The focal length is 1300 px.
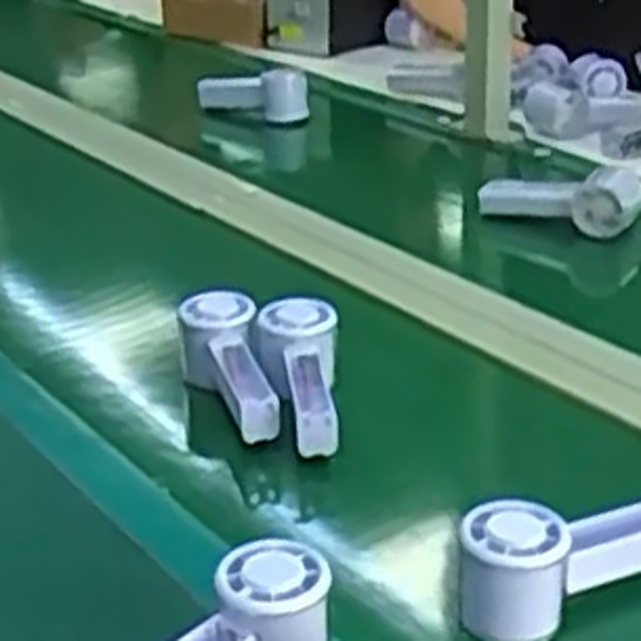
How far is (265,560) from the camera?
2.206 feet

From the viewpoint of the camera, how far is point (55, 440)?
93.4 centimetres

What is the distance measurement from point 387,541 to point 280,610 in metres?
0.79

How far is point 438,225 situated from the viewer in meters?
2.34

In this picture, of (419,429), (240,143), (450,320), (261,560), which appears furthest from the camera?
(240,143)

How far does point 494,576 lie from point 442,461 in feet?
2.23

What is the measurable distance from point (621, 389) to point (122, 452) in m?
0.40

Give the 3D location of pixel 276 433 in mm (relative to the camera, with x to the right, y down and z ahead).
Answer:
(-31, 79, 907)

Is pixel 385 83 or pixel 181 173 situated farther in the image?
pixel 385 83

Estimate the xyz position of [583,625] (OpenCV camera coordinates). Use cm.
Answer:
(14.9, 17.3, 75.3)

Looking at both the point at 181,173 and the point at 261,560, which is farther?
the point at 181,173

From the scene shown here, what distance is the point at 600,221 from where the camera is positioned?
4.205 feet

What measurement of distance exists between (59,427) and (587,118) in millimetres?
881

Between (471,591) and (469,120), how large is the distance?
38.99 inches

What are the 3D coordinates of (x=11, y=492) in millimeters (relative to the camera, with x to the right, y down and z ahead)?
(-216, 120, 905)

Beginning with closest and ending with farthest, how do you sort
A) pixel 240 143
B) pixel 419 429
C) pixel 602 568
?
pixel 602 568 → pixel 419 429 → pixel 240 143

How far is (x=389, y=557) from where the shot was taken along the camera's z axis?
4.750 ft

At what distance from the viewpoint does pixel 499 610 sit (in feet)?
2.30

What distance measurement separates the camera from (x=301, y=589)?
2.161 feet

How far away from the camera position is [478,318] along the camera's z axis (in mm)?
1216

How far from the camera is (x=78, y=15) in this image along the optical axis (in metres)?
2.44

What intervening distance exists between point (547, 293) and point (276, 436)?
0.55m

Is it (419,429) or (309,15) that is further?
(309,15)
